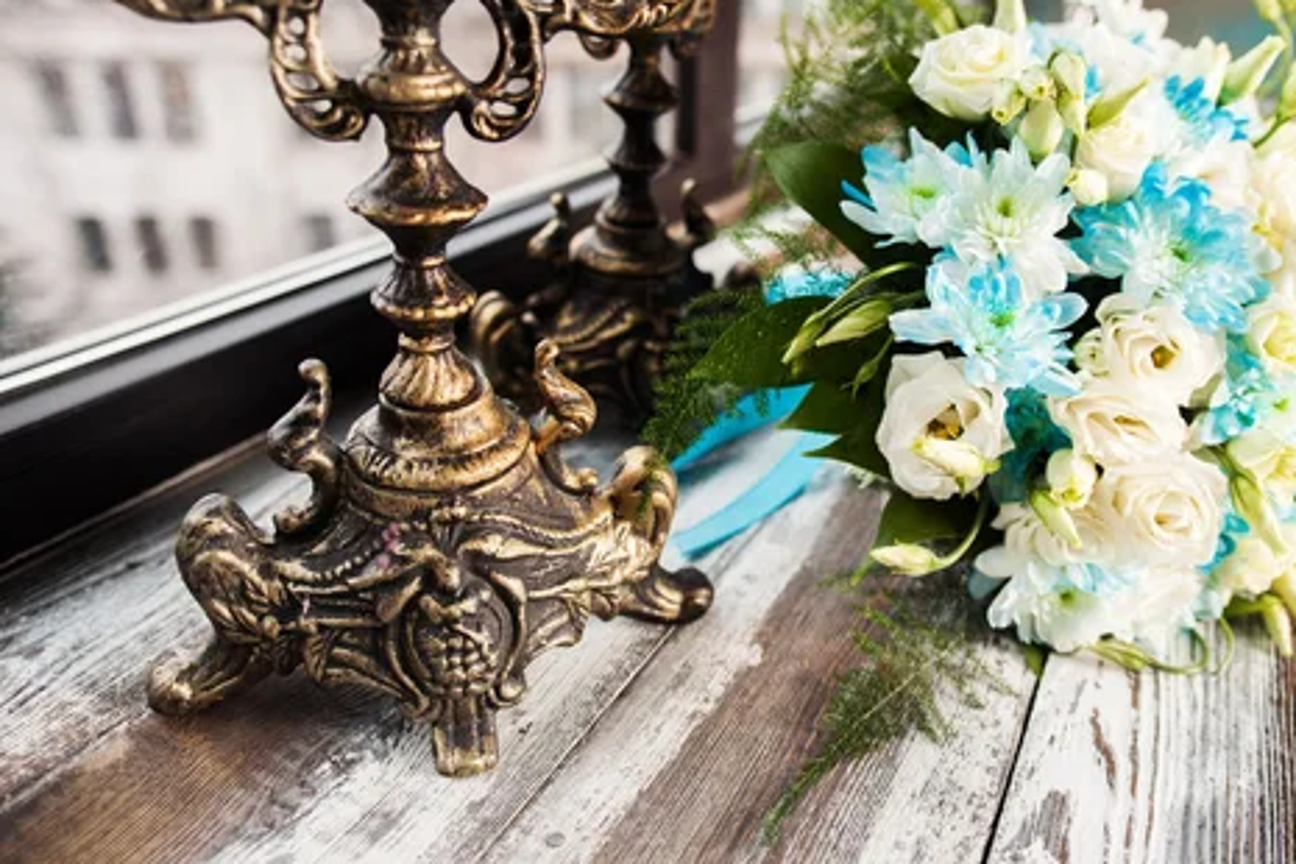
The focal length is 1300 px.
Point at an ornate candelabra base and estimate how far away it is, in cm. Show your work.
Pixel: (427, 561)
Opposite edges: (154, 673), (673, 511)
Apparent size = √((673 - 154)² + (673 - 511)²) = 544 px
Real size ≈ 16.5 cm
Distance = focal length × real size / apparent size = 1300 × 16.5 / 544 = 39.4 cm
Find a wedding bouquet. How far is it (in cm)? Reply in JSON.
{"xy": [1080, 313], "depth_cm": 41.9}
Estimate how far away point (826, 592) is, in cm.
49.4
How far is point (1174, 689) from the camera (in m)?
0.46
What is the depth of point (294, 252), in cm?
58.0
